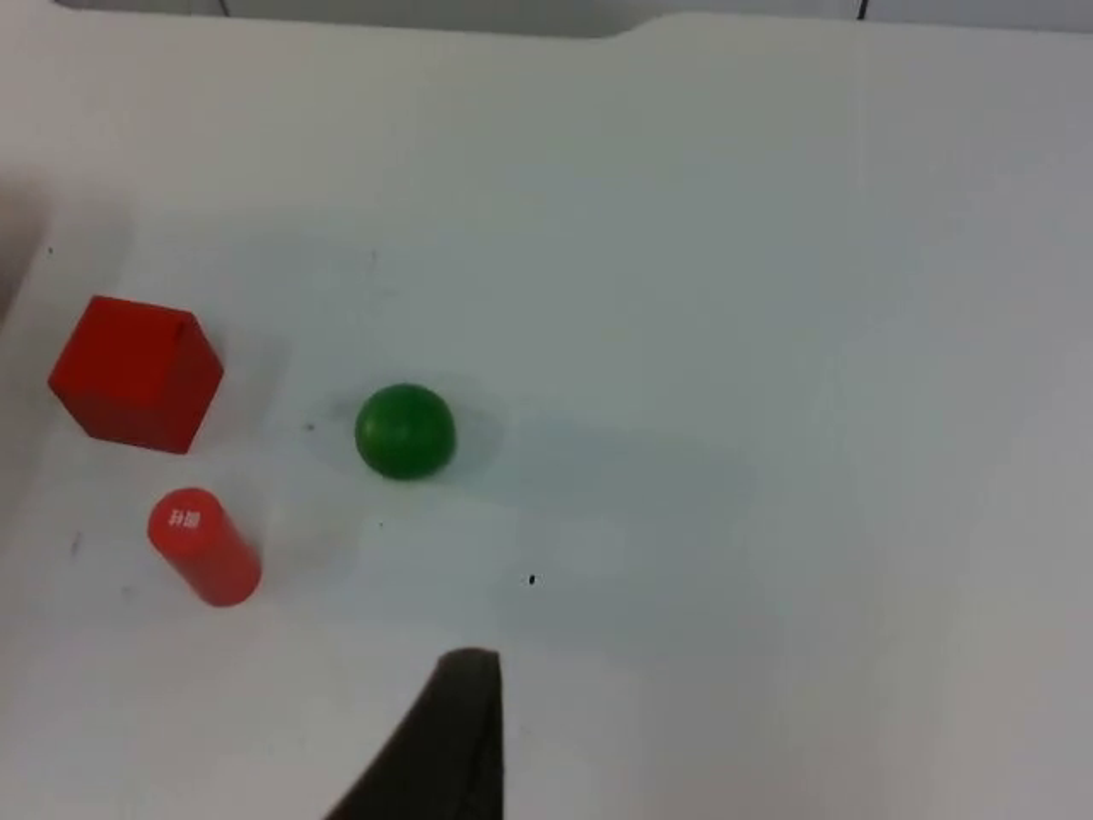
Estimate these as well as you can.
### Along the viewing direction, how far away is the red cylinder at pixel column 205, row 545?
39.9 centimetres or so.

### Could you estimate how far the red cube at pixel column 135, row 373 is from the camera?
45.0 centimetres, roughly.

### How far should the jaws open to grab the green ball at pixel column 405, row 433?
4.4 centimetres or so.

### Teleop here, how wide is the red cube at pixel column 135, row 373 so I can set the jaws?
Somewhere near 6.9 centimetres.

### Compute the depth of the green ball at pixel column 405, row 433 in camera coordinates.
44.7 centimetres, roughly.

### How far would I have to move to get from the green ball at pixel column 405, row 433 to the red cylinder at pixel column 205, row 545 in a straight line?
Just about 9.5 centimetres.

